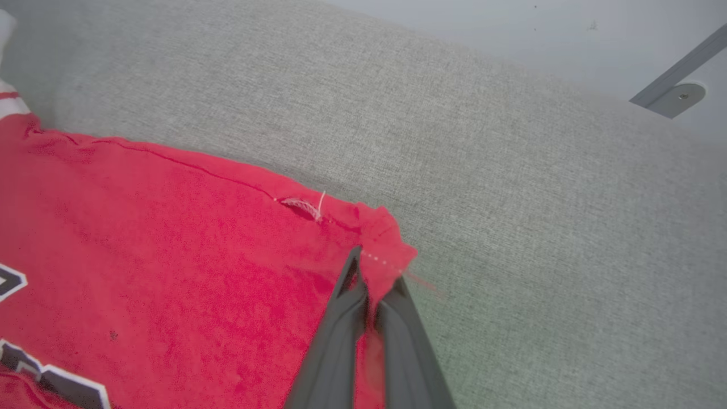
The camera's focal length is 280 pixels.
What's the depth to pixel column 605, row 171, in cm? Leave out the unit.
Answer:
20.2
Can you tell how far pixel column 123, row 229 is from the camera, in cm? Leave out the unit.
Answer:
16.5
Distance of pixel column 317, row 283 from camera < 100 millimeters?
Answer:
no
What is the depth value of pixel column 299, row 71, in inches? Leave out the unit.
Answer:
8.6
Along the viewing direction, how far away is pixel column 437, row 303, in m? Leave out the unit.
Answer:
0.162
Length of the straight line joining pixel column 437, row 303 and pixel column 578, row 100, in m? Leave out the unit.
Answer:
0.205
